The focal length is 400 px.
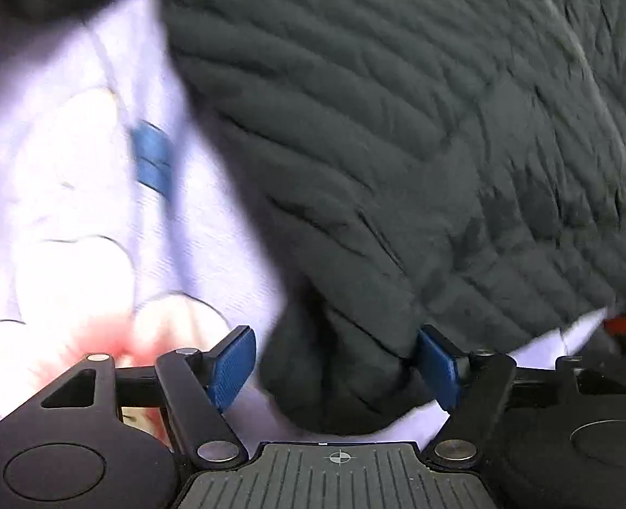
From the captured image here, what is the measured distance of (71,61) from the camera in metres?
0.166

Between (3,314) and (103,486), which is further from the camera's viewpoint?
(3,314)

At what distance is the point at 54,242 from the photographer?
0.519 ft

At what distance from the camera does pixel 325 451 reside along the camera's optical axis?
65mm

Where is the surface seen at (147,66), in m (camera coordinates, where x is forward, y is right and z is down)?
(0.171, -0.082, -0.090)

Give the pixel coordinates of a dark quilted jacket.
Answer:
(402, 86)

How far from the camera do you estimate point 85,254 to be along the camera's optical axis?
161 mm

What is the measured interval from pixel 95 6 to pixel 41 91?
0.175 feet

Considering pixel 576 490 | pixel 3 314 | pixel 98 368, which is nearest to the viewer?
pixel 576 490

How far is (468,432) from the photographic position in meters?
0.068

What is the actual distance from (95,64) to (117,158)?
0.056 metres

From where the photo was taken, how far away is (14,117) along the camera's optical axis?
156 millimetres

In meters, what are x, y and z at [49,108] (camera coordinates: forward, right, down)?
(0.163, -0.134, -0.071)

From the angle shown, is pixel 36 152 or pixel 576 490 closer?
pixel 576 490

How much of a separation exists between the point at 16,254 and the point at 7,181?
37 mm

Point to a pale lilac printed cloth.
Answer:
(40,194)

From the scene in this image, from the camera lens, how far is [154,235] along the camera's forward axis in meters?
0.170

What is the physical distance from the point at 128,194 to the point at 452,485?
16.9 cm

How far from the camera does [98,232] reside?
16.4 cm
